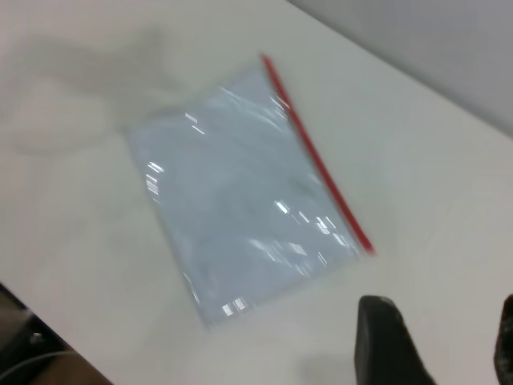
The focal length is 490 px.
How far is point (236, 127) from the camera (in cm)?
69.2
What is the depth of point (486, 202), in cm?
62.8
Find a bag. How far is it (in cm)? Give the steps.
Position in the image: (233, 193)
Endpoints: (193, 100), (289, 288)
Apparent size = √((289 - 193)² + (288 - 100)²) = 211 px
Real size ≈ 30.4 cm
Depth = focal length · real size / apparent size = 490 · 30.4 / 211 = 70.6 cm
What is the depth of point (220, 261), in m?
0.63
